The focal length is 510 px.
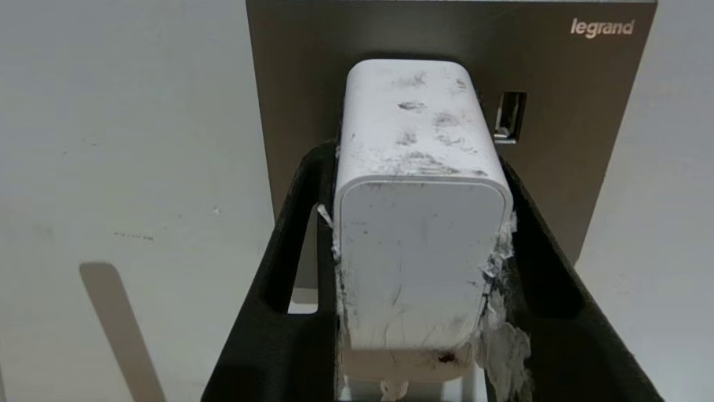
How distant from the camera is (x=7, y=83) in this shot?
13.5cm

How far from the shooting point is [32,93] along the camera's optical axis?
13.6cm

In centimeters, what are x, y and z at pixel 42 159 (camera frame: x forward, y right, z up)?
(14.7, -9.1, 1.2)

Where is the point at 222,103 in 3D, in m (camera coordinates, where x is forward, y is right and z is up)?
(0.134, -0.035, 0.026)

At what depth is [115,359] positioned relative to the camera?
19.2 centimetres

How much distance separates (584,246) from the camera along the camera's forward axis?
0.154 m

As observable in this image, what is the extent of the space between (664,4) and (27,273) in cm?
20.2

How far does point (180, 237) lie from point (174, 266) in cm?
1.2

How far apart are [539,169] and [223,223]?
9.2cm

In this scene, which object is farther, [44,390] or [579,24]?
[44,390]

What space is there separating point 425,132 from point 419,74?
0.023 meters

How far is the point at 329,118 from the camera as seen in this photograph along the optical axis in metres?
0.128

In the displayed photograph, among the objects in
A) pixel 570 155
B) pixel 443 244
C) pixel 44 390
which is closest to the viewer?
pixel 443 244

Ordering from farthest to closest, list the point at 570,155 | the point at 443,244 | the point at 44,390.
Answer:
the point at 44,390
the point at 570,155
the point at 443,244

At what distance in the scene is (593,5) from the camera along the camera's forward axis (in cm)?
10.9

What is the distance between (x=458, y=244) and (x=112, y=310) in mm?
137

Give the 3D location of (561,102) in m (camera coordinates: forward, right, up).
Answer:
(0.122, 0.049, 0.024)

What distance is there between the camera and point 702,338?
0.172 meters

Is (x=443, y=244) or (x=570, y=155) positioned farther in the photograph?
(x=570, y=155)

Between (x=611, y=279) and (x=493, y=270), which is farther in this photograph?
(x=611, y=279)

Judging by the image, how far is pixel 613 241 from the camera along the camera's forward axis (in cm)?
15.2

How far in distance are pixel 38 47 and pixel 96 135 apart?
0.026 m

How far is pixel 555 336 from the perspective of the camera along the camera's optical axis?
0.076 meters
